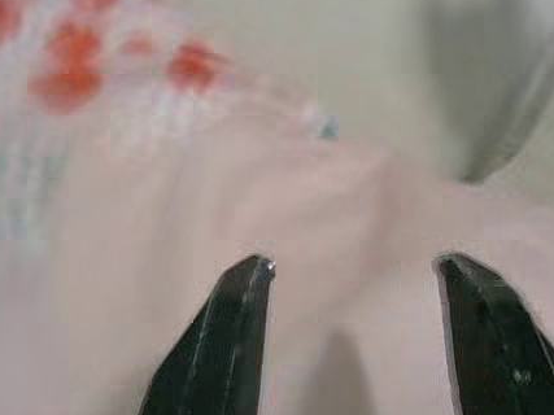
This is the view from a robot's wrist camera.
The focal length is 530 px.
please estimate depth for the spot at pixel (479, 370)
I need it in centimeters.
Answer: 8.2
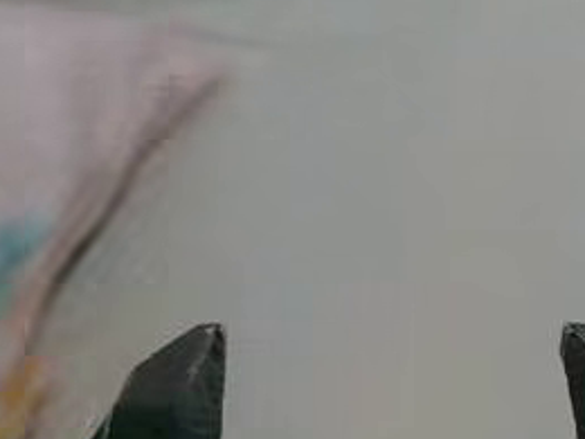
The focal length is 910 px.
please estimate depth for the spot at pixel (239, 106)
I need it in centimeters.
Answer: 35.7
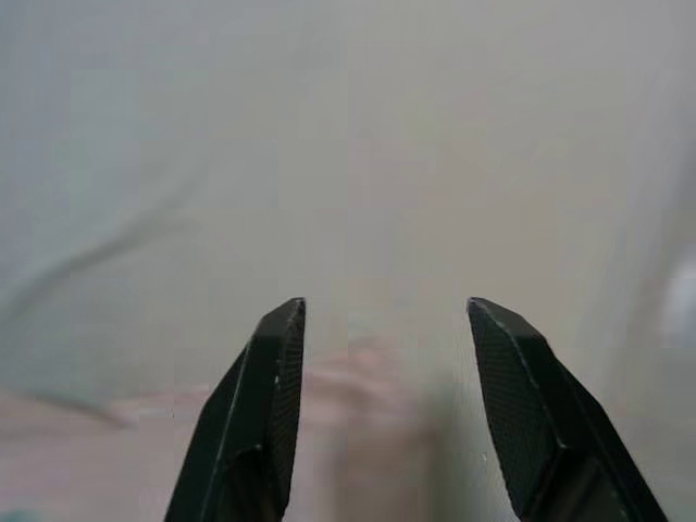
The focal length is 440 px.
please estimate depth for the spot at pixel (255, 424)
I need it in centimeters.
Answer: 6.9
